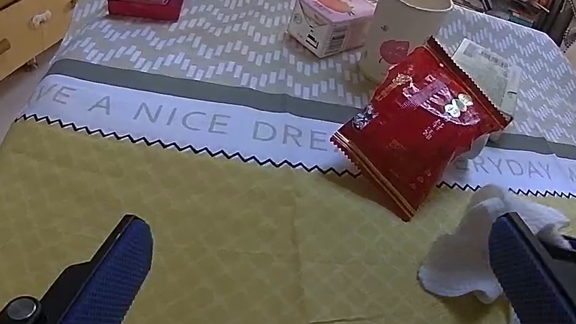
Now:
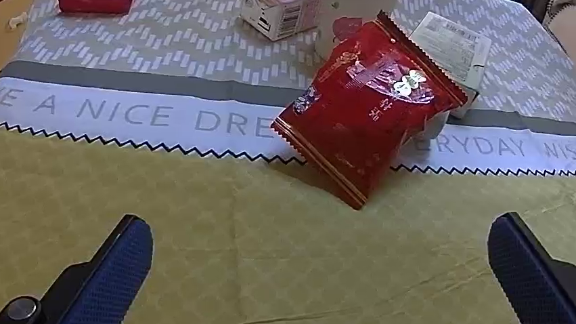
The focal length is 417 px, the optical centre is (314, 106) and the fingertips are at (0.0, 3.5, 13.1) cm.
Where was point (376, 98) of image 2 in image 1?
[430, 119]
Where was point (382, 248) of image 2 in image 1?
[429, 257]
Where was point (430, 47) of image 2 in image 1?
[470, 72]
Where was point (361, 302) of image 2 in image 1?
[412, 306]
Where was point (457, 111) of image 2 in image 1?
[494, 134]
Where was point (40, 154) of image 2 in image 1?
[98, 154]
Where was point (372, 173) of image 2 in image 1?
[422, 188]
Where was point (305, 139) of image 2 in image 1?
[363, 154]
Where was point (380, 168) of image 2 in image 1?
[429, 184]
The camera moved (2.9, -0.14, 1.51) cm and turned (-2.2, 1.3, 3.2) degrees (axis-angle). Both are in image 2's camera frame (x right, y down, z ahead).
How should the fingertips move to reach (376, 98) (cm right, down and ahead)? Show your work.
In image 1: (430, 119)
Lens distortion: small
Without the rotation = (430, 119) rotated by (2.2, -1.3, -3.2) degrees = (420, 97)
Parallax in x = 420 - 376 = 44 px
Pixels from centre = 420 - 314 = 106 px
Depth = (focal length · move right - pixels from centre · move ahead) / parallax = (417 · 2.9 - 106 · 1.51) / 44 = (1209.3 - 160.06) / 44 = 1049.24 / 44 = 23.8 cm
Right of the camera = (x - centre x) · depth / focal length = (376 - 314) · 23.8 / 417 = 3.5 cm
Down from the camera = (y - centre y) · depth / focal length = (98 - 106) · 23.8 / 417 = -0.5 cm
Offset = (right, down, depth) - fingertips = (3.5, -0.5, 23.8) - (0.0, 3.5, 13.1) = (3.5, -4.0, 10.7) cm
Between the fingers? no
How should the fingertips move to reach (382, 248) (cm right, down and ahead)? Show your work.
In image 1: (429, 257)
Lens distortion: too large to triangulate
Depth by eye ≈ 21.2 cm
Right of the camera ≈ 3.6 cm
Down from the camera ≈ 7.6 cm
Offset = (right, down, depth) - fingertips = (3.6, 7.6, 21.2) - (0.0, 3.5, 13.1) = (3.6, 4.1, 8.1) cm
Between the fingers? no
